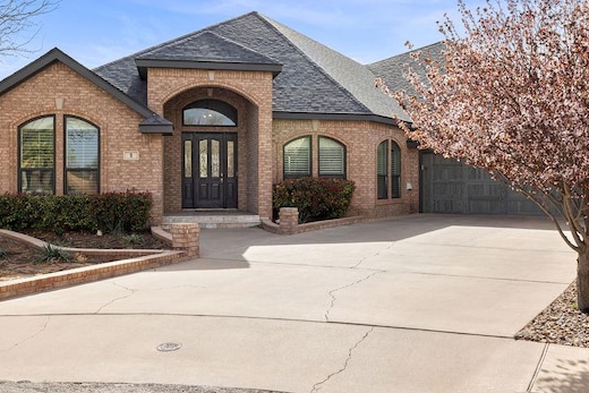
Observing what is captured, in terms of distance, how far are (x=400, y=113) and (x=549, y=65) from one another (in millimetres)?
16623

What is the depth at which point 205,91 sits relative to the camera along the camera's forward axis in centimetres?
1692

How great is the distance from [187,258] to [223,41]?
858 cm

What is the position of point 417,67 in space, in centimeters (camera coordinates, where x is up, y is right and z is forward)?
(626, 595, 2491)

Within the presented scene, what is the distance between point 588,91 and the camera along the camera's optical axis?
16.2 feet

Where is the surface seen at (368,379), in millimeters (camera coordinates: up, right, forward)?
(-1487, 601, 4195)

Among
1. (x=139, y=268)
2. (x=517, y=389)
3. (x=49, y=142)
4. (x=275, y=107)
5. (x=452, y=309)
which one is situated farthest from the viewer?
(x=275, y=107)

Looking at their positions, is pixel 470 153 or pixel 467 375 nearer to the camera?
pixel 467 375

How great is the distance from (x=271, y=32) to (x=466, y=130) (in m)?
17.3

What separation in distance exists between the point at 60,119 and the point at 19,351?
33.9 feet

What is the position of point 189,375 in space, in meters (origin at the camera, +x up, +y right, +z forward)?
(-1.48, -0.87, 4.26)

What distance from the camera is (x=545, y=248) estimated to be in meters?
11.3

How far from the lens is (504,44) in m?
5.83

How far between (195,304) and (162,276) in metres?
2.07

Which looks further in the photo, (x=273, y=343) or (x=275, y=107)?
(x=275, y=107)

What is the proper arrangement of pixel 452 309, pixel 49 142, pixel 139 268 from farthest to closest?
1. pixel 49 142
2. pixel 139 268
3. pixel 452 309

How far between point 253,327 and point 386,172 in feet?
47.7

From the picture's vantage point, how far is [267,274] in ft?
27.7

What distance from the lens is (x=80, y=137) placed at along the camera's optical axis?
14009mm

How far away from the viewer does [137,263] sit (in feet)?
29.2

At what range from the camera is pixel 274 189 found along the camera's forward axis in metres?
16.1

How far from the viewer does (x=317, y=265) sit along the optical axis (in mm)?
9280

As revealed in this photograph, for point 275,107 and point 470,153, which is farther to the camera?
point 275,107
